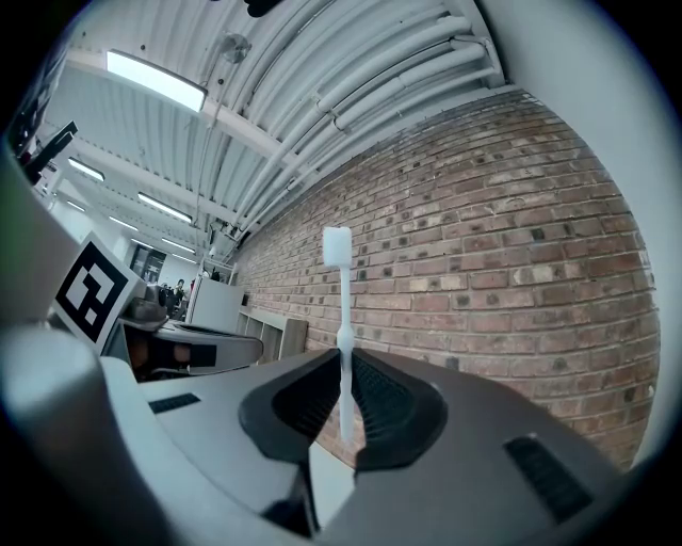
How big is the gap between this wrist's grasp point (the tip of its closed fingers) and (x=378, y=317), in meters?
0.486

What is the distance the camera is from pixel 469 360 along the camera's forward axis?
0.335m

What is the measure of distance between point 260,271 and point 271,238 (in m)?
0.398

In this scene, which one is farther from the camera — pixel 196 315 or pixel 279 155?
pixel 196 315

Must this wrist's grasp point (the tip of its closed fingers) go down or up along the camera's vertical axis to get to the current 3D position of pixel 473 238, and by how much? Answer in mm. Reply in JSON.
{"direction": "up", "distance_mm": 161}

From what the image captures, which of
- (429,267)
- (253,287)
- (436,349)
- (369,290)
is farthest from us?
(253,287)

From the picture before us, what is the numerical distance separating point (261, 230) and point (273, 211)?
49.4cm

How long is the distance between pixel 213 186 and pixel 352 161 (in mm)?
2244

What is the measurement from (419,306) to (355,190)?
2.514ft

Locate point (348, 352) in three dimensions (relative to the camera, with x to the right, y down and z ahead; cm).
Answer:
(0.3, 5.7, 10.9)

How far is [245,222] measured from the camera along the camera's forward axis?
2.091 m

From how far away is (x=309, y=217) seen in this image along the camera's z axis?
1.206 meters

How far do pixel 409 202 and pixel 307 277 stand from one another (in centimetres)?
67.9

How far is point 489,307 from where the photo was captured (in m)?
0.343

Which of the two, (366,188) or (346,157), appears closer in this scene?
(366,188)

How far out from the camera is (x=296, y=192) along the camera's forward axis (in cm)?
151.9

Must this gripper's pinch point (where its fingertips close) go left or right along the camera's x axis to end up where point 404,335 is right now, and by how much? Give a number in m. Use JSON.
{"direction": "right", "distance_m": 0.196}

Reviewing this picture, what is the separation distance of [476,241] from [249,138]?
1759 mm

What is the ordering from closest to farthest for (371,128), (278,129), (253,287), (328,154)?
(371,128) < (328,154) < (278,129) < (253,287)

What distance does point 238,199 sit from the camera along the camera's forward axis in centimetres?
217.8

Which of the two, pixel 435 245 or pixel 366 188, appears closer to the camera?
pixel 435 245

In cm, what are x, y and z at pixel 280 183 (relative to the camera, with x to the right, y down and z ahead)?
(-60.8, -84.2, 136.2)

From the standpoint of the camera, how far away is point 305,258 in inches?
40.95

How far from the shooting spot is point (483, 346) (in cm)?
32.5

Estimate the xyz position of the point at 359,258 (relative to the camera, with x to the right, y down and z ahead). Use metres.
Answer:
(0.065, -0.064, 0.717)

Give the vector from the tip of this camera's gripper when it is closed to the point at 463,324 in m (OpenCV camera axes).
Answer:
(0.331, 0.089, 0.272)

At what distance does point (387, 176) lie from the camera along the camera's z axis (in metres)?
0.764
